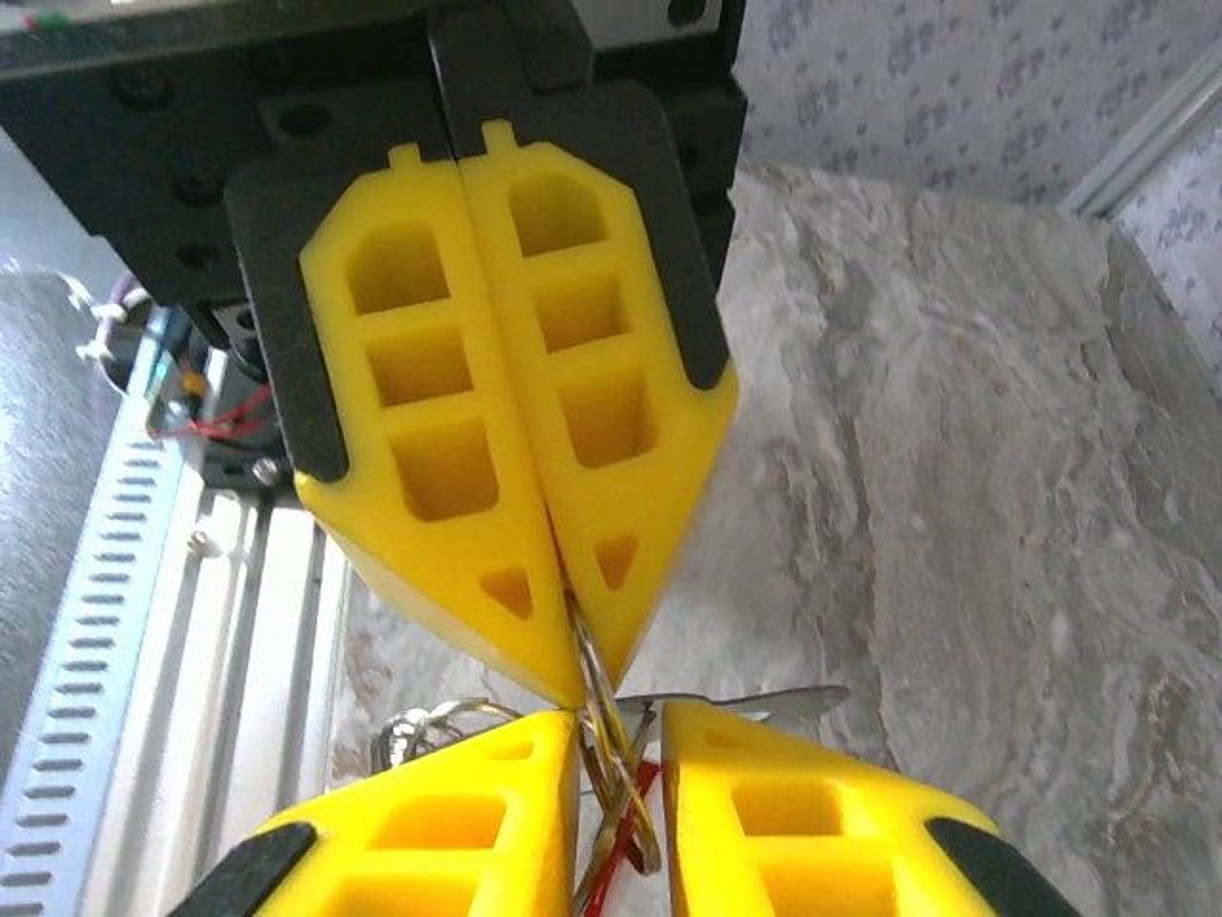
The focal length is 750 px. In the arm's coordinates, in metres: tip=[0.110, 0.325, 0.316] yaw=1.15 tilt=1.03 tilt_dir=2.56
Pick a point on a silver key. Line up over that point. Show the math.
Silver key: pixel (613, 751)
Spot straight below the gripper: (621, 741)
Offset right in the image: about -0.003 m
Offset up in the image: about -0.003 m
Image right, in the arm's axes = (cos(yaw), sin(yaw)) = (cos(1.15), sin(1.15)) = (0.408, 0.913)
Image up, in the arm's axes = (-sin(yaw), cos(yaw)) = (-0.913, 0.408)
Move = offset right * image right + offset up * image up = -0.003 * (0.408, 0.913) + (-0.003) * (-0.913, 0.408) = (0.002, -0.004) m
Goal = tip + move = (0.110, 0.325) + (0.002, -0.004) = (0.112, 0.321) m
Distance to move = sqrt(0.002^2 + (-0.004)^2) = 0.004 m
Lined up to begin with (within 0.02 m)? 0.004 < 0.02, so yes
